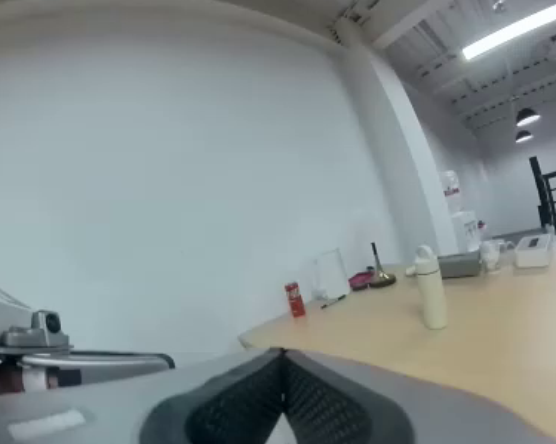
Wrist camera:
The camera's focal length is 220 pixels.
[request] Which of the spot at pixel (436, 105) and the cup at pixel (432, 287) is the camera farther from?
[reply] spot at pixel (436, 105)
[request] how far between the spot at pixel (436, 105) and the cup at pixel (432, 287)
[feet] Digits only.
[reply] 13.9
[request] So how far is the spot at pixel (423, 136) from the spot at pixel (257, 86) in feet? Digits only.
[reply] 5.0
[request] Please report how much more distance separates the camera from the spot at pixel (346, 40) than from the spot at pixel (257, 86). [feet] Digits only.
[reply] 1.6
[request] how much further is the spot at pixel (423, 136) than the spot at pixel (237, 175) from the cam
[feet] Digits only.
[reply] 2.4
